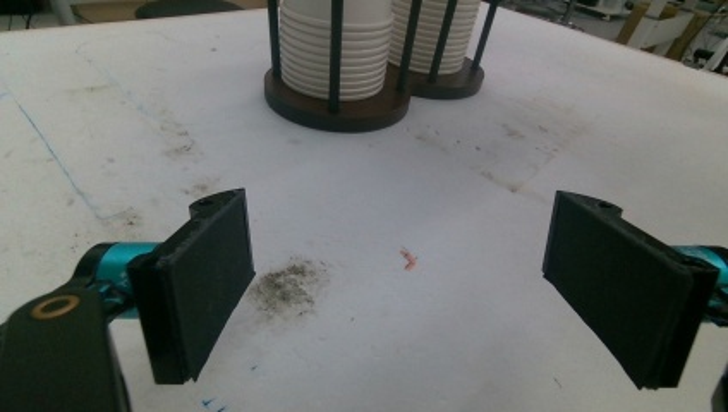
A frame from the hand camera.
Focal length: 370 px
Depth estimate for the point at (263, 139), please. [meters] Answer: 0.23 m.
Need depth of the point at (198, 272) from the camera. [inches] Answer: 3 in from the camera.
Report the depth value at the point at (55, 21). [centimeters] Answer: Roughly 154 cm.
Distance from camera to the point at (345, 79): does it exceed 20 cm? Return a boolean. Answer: True
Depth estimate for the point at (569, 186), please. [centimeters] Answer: 23 cm from the camera.
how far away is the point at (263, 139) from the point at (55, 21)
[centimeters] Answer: The distance is about 194 cm.
